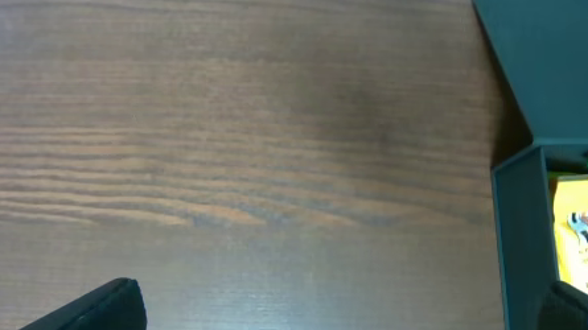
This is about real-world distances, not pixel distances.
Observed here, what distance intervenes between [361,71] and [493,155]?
133 millimetres

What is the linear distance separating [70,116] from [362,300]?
28.6 cm

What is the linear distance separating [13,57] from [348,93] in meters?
0.296

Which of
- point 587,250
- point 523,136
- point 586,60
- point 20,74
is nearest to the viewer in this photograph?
point 587,250

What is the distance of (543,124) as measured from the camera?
0.884 feet

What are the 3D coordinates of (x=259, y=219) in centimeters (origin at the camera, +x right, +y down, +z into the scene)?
(-2.6, 4.3, 34.8)

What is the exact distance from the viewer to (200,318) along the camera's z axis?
13.20 inches

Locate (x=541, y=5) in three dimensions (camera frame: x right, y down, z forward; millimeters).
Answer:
(223, -144, 361)

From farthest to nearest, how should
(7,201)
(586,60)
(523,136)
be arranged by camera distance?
(7,201) → (523,136) → (586,60)

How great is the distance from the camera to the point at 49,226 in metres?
0.361

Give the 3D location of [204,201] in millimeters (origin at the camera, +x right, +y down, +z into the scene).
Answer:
(-71, 29, 355)

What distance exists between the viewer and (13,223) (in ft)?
1.193

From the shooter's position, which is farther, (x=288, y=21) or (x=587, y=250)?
(x=288, y=21)

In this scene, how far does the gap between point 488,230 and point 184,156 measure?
25.5cm

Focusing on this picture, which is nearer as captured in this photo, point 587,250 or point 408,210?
point 587,250

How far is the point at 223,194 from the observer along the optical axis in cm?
35.5

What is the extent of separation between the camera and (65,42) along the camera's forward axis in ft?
1.307

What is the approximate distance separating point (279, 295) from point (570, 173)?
240 millimetres

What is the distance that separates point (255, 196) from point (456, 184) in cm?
16.4

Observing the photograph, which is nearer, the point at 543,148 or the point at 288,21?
the point at 543,148

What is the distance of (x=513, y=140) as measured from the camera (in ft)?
1.135

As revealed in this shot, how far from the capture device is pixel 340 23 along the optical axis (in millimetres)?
383

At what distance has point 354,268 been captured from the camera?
0.334 m
